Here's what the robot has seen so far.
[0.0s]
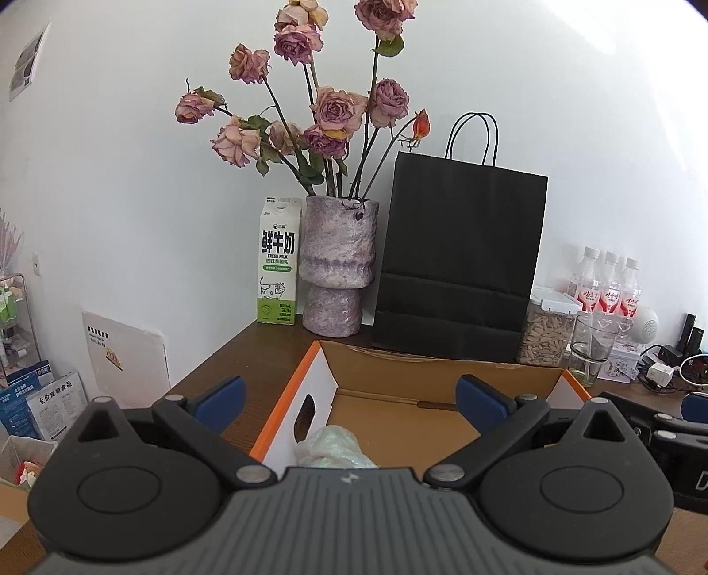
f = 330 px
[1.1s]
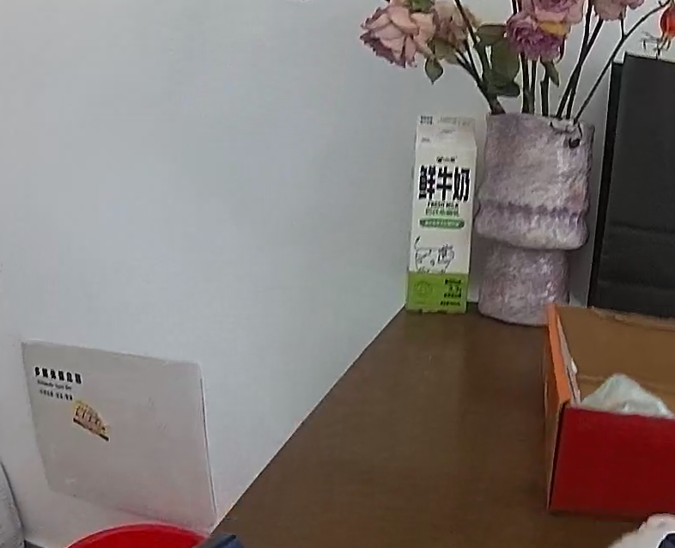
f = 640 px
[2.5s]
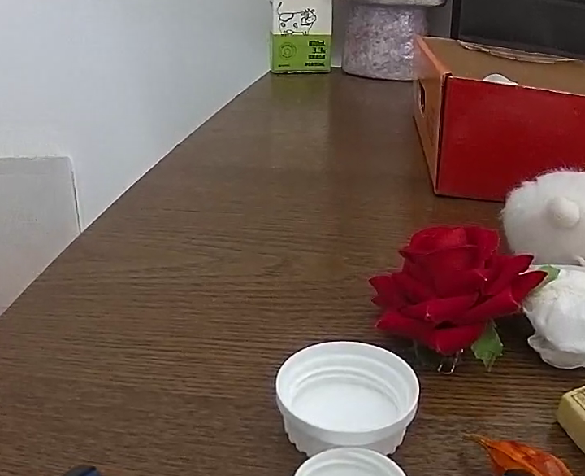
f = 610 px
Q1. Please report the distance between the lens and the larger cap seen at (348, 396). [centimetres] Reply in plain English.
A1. Somewhere near 17.2 cm.

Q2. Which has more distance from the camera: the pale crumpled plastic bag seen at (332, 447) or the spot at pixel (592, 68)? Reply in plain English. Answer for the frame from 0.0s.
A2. Looks like the spot at pixel (592, 68).

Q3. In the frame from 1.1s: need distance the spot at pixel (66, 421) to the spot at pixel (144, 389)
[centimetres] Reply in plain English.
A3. I get 23.3 cm.

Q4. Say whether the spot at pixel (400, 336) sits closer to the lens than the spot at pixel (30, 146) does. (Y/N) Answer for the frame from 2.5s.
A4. Y

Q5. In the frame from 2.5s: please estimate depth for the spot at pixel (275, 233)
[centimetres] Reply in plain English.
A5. Maybe 30.7 cm.

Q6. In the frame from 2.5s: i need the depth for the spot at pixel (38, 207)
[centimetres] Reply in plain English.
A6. Maybe 101.6 cm.

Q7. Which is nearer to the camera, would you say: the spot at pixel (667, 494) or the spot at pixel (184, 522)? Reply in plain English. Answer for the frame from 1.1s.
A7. I'd say the spot at pixel (667, 494).

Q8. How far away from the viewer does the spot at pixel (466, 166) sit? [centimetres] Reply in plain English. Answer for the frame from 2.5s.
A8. That's 34.2 cm.

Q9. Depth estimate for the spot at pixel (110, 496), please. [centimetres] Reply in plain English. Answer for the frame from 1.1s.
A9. Its depth is about 117.5 cm.

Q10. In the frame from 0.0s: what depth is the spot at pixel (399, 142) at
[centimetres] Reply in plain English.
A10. The depth is 57.2 cm.

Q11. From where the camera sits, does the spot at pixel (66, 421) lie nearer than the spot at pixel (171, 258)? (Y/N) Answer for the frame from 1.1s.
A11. N

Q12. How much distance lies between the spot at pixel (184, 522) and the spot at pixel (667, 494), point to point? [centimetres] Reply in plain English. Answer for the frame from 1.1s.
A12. My estimate is 99.6 cm.

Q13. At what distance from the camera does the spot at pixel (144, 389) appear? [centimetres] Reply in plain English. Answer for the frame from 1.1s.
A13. It's roughly 108.2 cm from the lens.

